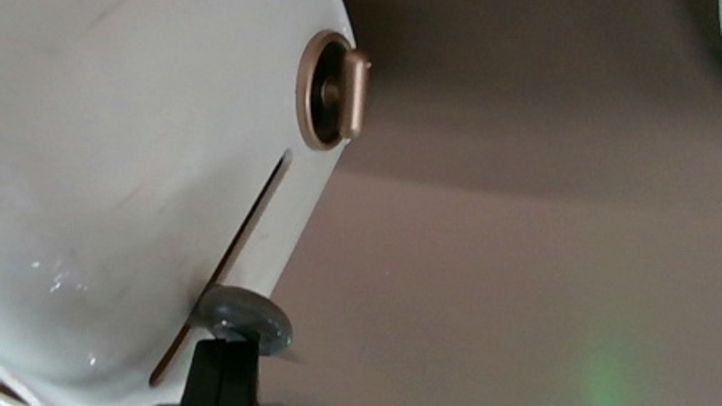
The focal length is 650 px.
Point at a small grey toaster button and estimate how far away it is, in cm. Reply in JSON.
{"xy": [246, 318], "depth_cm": 15.4}
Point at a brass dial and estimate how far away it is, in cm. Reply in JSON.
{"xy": [331, 91], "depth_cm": 21.2}
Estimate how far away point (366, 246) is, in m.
0.363
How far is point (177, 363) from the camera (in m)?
0.161
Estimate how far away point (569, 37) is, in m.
0.212
